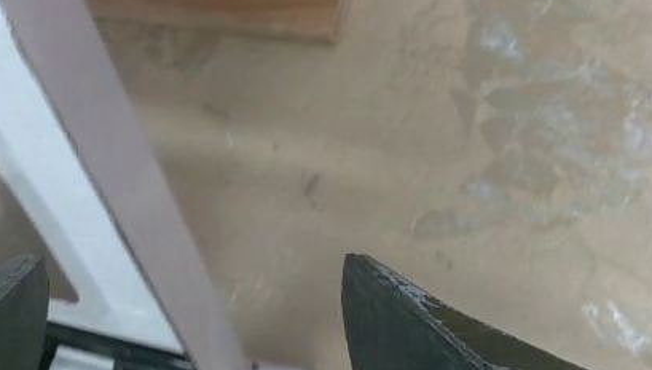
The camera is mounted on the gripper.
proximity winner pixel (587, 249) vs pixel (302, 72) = pixel (587, 249)
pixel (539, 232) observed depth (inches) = 12.1
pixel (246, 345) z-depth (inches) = 12.9
